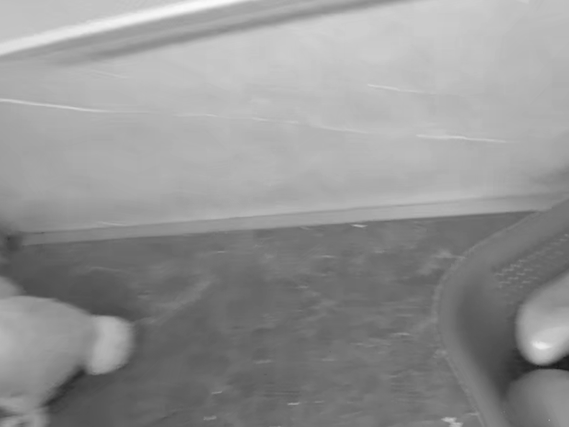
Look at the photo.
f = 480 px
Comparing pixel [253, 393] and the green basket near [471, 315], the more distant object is pixel [253, 393].
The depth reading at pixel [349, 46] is 44 cm.
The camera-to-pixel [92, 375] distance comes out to 57 cm.
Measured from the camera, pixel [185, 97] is 54 cm away.
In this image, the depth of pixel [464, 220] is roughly 50 cm.
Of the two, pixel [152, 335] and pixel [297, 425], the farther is pixel [152, 335].
